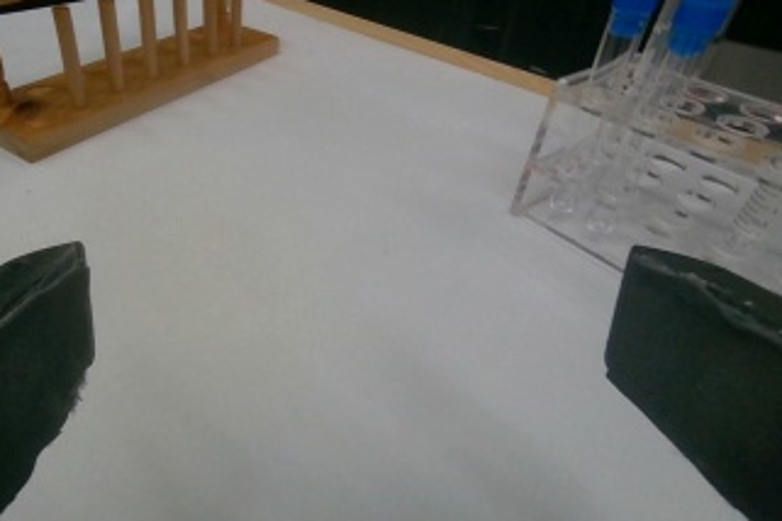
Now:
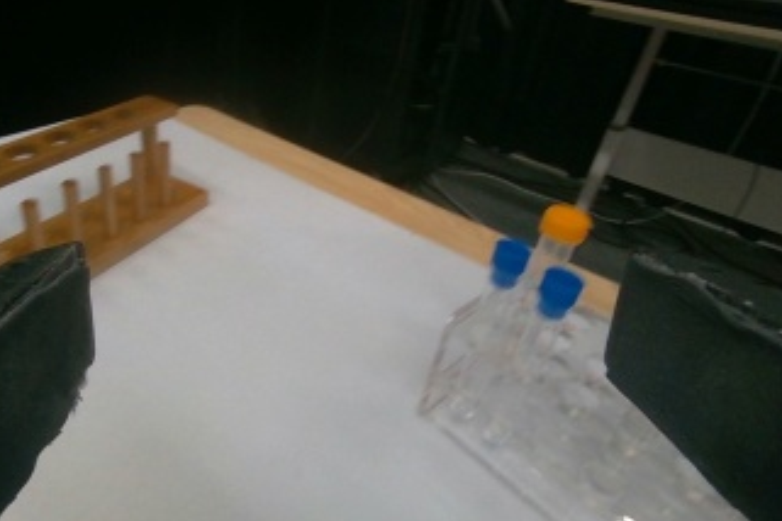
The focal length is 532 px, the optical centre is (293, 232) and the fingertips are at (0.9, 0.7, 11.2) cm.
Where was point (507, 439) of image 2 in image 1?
[615, 225]
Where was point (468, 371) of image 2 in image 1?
[576, 148]
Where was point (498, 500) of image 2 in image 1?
[605, 280]
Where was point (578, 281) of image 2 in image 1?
[722, 8]
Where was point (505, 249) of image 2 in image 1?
out of view
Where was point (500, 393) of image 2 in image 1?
[613, 164]
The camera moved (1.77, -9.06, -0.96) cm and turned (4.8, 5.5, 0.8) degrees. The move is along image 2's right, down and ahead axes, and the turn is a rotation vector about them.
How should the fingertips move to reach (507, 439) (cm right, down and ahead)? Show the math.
Match in image 1: (615, 225)
Lens distortion: small
Without the rotation = (615, 225) rotated by (-4.8, -5.5, -0.8) degrees = (550, 265)
Parallax in y = 265 - 439 = -174 px
Pixels from centre = 265 - 232 = 33 px
Depth = (focal length · move down - pixels from centre · move ahead) / parallax = (532 · (-9.06) - 33 · (-0.96)) / (-174) = (-4819.92 - (-31.68)) / (-174) = -4788.24 / (-174) = 27.5 cm
Right of the camera ≈ 11.2 cm
Down from the camera ≈ 10.8 cm
Offset = (right, down, depth) - fingertips = (11.2, 10.8, 27.5) - (0.9, 0.7, 11.2) = (10.3, 10.1, 16.3) cm
Between the fingers? no
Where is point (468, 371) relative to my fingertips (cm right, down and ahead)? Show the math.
Match in image 1: (576, 148)
Lens distortion: small
Without the rotation = (576, 148) rotated by (-4.8, -5.5, -0.8) degrees = (510, 193)
Parallax in y = 193 - 371 = -178 px
Pixels from centre = 193 - 232 = -39 px
Depth = (focal length · move down - pixels from centre · move ahead) / parallax = (532 · (-9.06) - (-39) · (-0.96)) / (-178) = (-4819.92 - 37.44) / (-178) = -4857.36 / (-178) = 27.3 cm
Right of the camera = (x - centre x) · depth / focal length = (468 - 293) · 27.3 / 532 = 9.0 cm
Down from the camera = (y - centre y) · depth / focal length = (371 - 232) · 27.3 / 532 = 7.1 cm
Offset = (right, down, depth) - fingertips = (9.0, 7.1, 27.3) - (0.9, 0.7, 11.2) = (8.1, 6.4, 16.1) cm
Between the fingers? no
